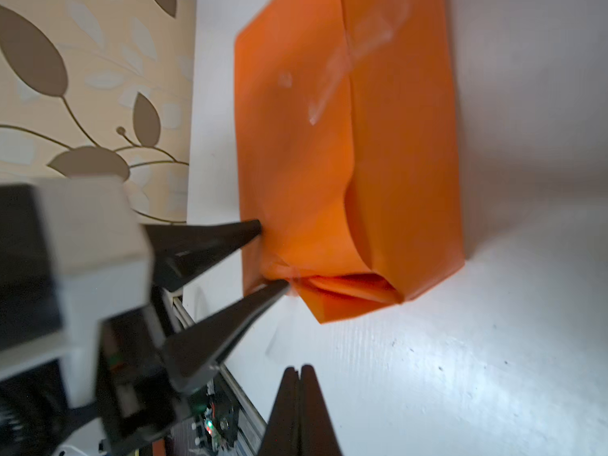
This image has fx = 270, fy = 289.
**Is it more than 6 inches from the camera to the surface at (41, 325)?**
nope

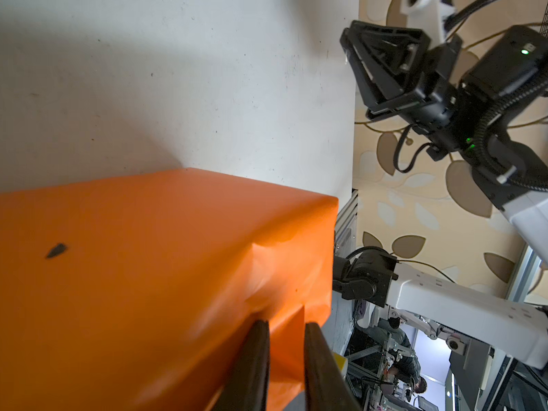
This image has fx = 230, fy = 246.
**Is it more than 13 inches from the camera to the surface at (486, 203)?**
yep

